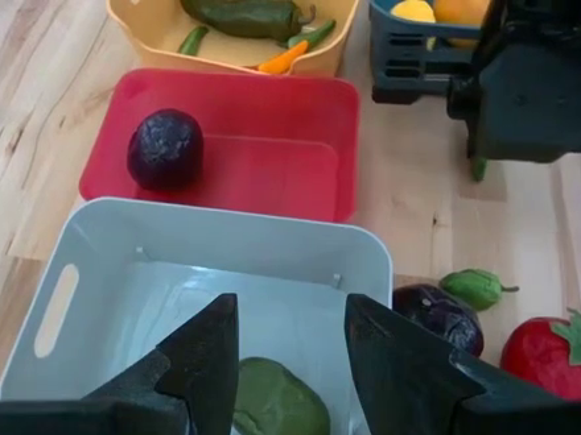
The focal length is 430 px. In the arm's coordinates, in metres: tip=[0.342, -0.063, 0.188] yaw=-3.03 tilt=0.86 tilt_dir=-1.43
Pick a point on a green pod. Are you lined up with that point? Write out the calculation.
Green pod: at (280, 411)
Where the gripper would land, going straight down: (280, 403)
Offset right in the picture ≈ 0.001 m
Offset up in the picture ≈ -0.004 m
Picture right, in the arm's axes = (cos(yaw), sin(yaw)) = (cos(-3.03), sin(-3.03)) = (-0.994, -0.111)
Picture up, in the arm's axes = (-sin(yaw), cos(yaw)) = (0.111, -0.994)
Move = offset right * picture right + offset up * picture up = 0.001 * (-0.994, -0.111) + (-0.004) * (0.111, -0.994) = (-0.001, 0.004) m
Target = tip + move = (0.342, -0.063) + (-0.001, 0.004) = (0.341, -0.059) m
Distance to move = sqrt((-0.001)^2 + 0.004^2) = 0.004 m
Lined up (within 0.02 m)? 0.004 < 0.02, so yes
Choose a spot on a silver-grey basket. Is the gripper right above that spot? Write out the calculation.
Silver-grey basket: at (90, 285)
Where the gripper would land, going straight down: (280, 403)
Offset right in the picture ≈ -0.124 m
Offset up in the picture ≈ 0.077 m
Picture right, in the arm's axes = (cos(yaw), sin(yaw)) = (cos(-3.03), sin(-3.03)) = (-0.994, -0.111)
Picture up, in the arm's axes = (-sin(yaw), cos(yaw)) = (0.111, -0.994)
Move = offset right * picture right + offset up * picture up = -0.124 * (-0.994, -0.111) + 0.077 * (0.111, -0.994) = (0.132, -0.063) m
Target = tip + move = (0.342, -0.063) + (0.132, -0.063) = (0.474, -0.126) m
Distance to move = sqrt(0.132^2 + (-0.063)^2) = 0.146 m
Lined up (within 0.02 m)? 0.146 >= 0.02, so no
